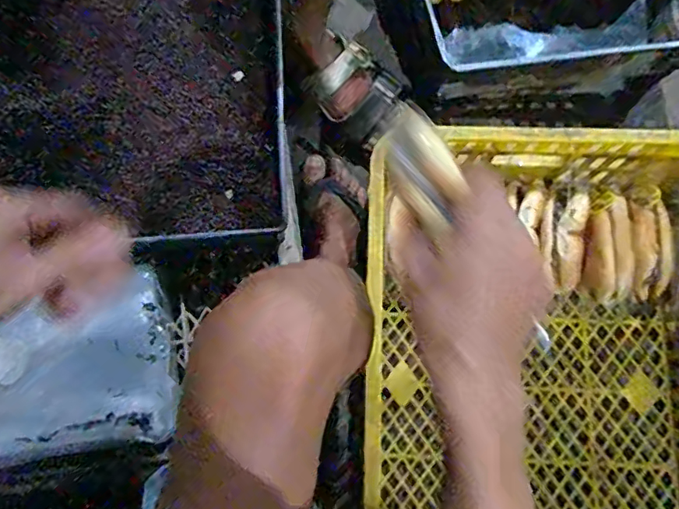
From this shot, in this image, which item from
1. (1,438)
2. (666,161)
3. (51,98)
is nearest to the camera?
(1,438)

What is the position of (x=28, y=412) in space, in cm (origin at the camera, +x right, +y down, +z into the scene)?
(-27.1, 13.8, 46.0)

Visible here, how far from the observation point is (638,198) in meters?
0.723

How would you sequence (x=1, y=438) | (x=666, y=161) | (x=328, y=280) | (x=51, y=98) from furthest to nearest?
1. (x=666, y=161)
2. (x=51, y=98)
3. (x=1, y=438)
4. (x=328, y=280)

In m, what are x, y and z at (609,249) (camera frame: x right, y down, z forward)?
(0.341, -0.006, 0.720)

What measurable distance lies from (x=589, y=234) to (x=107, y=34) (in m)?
0.618

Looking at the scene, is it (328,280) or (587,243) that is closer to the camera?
(328,280)

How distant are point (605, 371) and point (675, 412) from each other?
9.1 cm

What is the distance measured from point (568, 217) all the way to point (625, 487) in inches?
13.91

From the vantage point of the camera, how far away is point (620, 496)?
0.723m

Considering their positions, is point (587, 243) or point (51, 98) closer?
point (51, 98)

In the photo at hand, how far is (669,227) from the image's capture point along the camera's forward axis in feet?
2.328

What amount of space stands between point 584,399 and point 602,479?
9.9 centimetres

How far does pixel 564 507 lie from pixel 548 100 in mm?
560

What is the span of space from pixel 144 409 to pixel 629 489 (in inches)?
24.34

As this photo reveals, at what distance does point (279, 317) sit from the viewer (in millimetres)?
332

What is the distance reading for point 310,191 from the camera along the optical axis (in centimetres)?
73.3

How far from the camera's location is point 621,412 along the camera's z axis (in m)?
0.744

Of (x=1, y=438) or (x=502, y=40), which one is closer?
(x=1, y=438)

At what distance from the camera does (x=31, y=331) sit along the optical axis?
468mm

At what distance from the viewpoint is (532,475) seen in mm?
721

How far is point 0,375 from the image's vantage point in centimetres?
46.0

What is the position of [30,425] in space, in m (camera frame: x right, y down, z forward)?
(-0.268, 0.148, 0.458)
